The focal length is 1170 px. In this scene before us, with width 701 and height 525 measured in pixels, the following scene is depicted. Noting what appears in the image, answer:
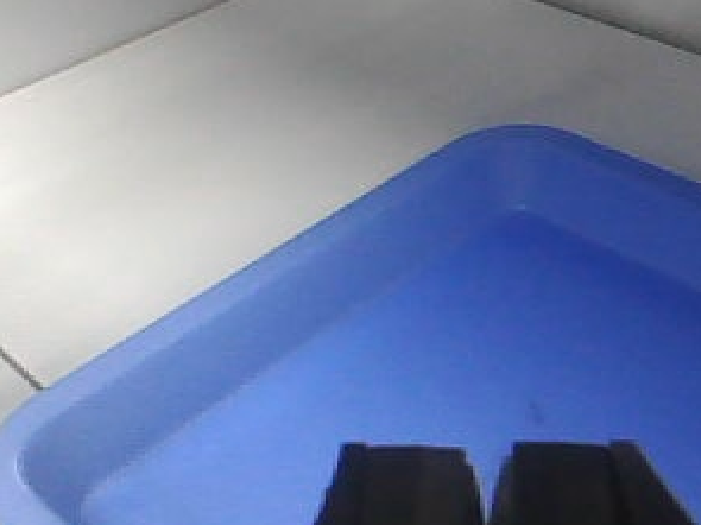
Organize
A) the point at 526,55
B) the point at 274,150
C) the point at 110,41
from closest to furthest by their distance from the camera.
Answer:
the point at 274,150 → the point at 526,55 → the point at 110,41

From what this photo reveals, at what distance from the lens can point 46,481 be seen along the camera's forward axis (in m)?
0.38

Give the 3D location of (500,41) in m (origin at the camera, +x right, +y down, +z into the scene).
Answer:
(0.080, -0.119, 0.624)

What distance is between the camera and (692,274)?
0.43 meters

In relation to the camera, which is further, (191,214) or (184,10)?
(184,10)

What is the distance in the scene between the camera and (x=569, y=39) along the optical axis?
616mm

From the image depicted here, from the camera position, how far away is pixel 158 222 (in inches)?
20.71

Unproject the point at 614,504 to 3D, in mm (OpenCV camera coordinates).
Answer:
(24, 22, 107)

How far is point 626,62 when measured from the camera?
23.04 inches

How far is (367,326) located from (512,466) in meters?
0.33

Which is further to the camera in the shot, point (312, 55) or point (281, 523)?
point (312, 55)

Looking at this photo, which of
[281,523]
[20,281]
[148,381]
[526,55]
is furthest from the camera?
[526,55]

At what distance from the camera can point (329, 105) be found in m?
0.59

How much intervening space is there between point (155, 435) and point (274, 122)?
0.724 ft

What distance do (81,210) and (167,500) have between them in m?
0.20

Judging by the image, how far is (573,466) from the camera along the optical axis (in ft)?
0.38

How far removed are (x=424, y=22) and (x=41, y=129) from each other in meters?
0.21

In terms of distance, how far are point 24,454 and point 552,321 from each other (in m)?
0.18

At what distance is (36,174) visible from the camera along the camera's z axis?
57.6 cm

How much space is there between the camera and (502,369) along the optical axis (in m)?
0.41

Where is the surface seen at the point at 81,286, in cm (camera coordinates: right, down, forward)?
(-10.8, 0.9, 49.5)

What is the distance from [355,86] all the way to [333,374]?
0.23 m

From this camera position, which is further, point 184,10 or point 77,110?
point 184,10
